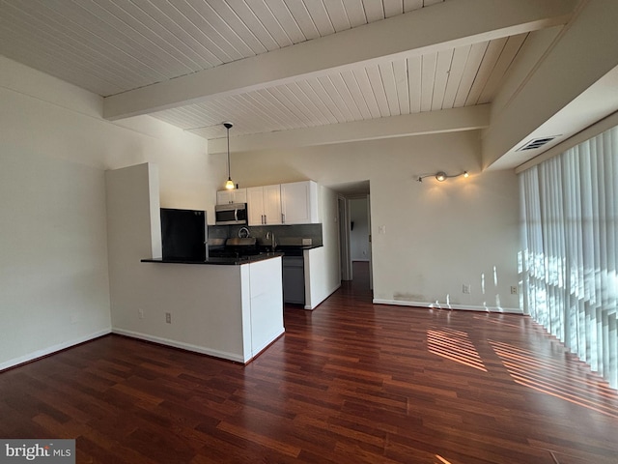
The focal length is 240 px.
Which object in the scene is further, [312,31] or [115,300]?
[115,300]

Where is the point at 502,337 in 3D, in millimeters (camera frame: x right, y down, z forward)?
(2231, 1218, 2812)

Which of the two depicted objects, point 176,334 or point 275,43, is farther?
point 176,334

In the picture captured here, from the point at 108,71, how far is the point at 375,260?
429 cm

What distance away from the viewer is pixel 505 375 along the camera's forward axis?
82.7 inches

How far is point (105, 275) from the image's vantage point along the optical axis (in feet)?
10.6

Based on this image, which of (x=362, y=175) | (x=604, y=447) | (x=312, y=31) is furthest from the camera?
(x=362, y=175)

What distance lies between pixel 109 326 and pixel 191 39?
354 cm

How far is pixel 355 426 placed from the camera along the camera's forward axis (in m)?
1.61

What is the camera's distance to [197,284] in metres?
2.60

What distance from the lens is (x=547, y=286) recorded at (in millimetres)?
2855

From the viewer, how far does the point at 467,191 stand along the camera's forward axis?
12.3 ft

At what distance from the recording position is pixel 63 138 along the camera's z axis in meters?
2.80

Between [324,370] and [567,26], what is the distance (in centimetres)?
314

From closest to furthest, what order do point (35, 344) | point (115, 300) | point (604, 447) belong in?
point (604, 447) → point (35, 344) → point (115, 300)

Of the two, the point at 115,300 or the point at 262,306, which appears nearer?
the point at 262,306

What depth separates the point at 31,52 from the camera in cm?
232

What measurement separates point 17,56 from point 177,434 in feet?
12.1

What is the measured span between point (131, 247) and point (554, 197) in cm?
490

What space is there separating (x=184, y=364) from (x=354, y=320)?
7.14 ft

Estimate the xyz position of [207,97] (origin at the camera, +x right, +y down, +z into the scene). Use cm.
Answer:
(-108, -142, 258)

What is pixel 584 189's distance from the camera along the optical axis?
2.12 meters

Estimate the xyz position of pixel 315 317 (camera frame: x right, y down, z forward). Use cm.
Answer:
(9, 128, 367)
